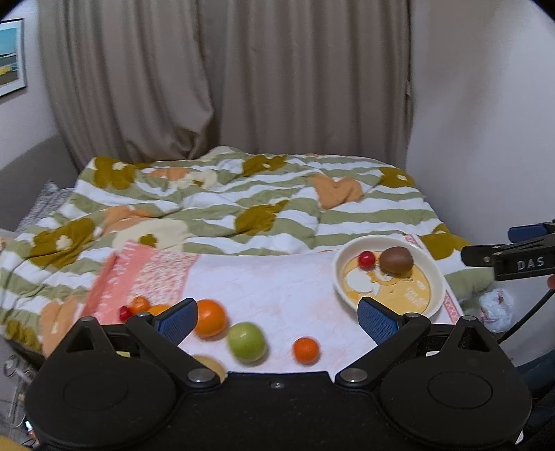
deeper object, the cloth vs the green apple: the cloth
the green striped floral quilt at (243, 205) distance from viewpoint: 96.4 cm
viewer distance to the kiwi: 41.4 cm
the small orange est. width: 3.7 cm
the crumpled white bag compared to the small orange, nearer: the small orange
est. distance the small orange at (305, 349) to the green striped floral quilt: 72.9 cm
